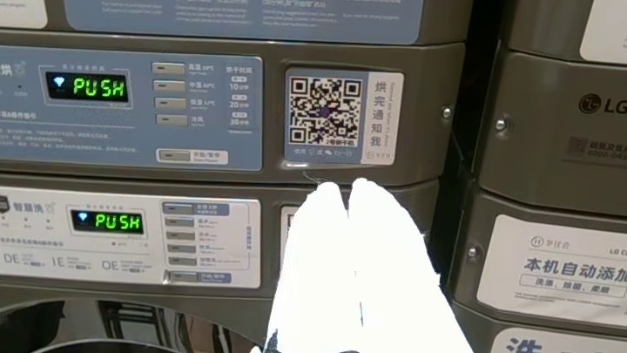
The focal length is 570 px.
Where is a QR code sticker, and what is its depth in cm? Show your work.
Location: (326, 97)
Opposite edges: (288, 109), (360, 113)
Size in the image = √((360 − 288)² + (113 − 109)²) = 72 px
Physical size ≈ 6.2 cm
Depth = focal length × physical size ÷ size in the image = 570 × 6.2 ÷ 72 = 49.1 cm
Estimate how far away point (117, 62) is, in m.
0.467
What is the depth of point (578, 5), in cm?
42.4
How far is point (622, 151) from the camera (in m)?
0.470
